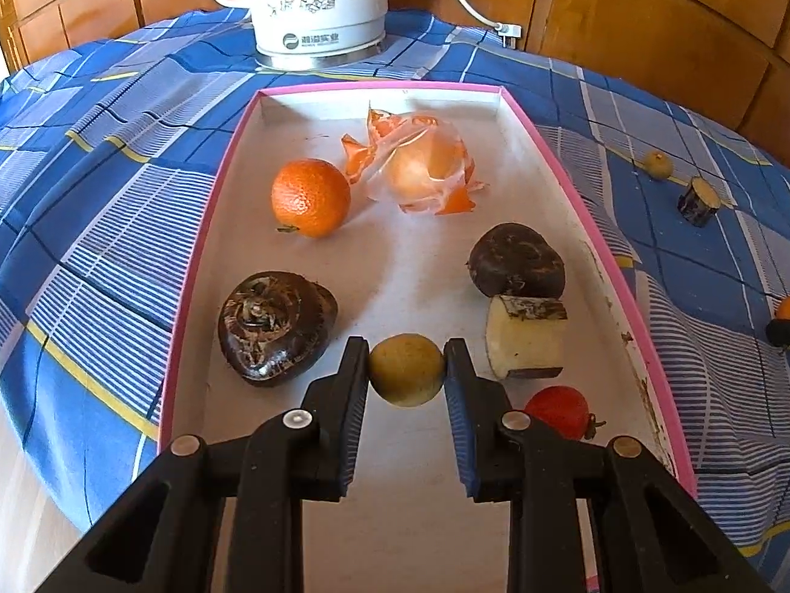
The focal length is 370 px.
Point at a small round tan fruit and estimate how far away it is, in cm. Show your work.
Pixel: (408, 365)
Edges: (406, 333), (406, 407)
Apparent size = 407 - 333 = 74 px
Physical size ≈ 2.3 cm
Distance from the camera = focal length × physical size / apparent size = 370 × 2.3 / 74 = 11.5 cm
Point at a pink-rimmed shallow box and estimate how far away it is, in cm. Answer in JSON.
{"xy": [404, 543], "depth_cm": 10.2}
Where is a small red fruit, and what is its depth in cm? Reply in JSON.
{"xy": [559, 406], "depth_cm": 11.8}
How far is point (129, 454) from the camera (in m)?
0.111
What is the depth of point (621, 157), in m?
0.277
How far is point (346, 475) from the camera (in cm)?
7.0
